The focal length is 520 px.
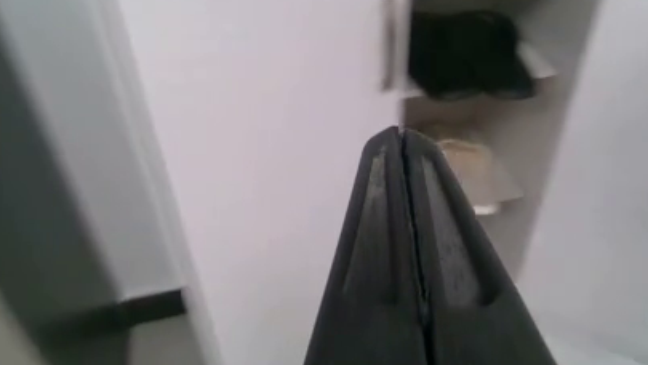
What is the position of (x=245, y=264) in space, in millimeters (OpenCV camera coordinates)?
(-87, 93, 597)

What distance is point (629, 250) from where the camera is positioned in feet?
2.091

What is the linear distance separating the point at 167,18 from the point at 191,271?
28.4 centimetres

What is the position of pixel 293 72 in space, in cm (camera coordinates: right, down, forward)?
(-2.6, -9.7, 46.1)

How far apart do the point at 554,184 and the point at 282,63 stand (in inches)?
15.33

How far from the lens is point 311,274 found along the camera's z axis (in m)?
0.632

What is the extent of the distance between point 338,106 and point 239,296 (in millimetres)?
273

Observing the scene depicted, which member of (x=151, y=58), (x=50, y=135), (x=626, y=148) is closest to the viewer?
(x=151, y=58)

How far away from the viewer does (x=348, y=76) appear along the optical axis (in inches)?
18.62

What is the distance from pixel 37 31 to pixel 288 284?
1.407 feet

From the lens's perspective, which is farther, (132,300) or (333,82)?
(132,300)

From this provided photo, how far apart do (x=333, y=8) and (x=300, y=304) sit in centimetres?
37.9

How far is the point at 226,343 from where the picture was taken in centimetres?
67.8

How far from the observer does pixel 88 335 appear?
743mm

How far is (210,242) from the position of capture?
0.564 metres

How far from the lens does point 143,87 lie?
0.441 meters

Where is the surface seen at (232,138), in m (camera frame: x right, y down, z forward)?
(-0.084, -0.041, 0.490)

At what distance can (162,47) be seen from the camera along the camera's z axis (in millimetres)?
424

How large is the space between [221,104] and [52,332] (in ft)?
1.228

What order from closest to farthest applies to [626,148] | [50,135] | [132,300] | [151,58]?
[151,58]
[626,148]
[50,135]
[132,300]

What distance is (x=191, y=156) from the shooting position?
0.494 meters

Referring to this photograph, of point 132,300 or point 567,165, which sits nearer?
point 567,165

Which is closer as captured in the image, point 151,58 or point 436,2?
point 151,58
